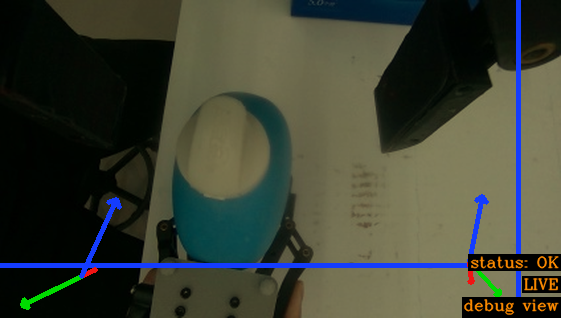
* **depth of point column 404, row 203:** 35.4 centimetres
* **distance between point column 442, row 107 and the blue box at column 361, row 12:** 35.6 centimetres
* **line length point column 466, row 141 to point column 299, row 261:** 28.5 centimetres
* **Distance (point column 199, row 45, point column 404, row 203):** 33.3 centimetres
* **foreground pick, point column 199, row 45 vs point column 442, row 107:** Point column 442, row 107
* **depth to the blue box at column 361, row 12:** 37.0 centimetres
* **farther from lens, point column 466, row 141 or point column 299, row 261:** Point column 466, row 141
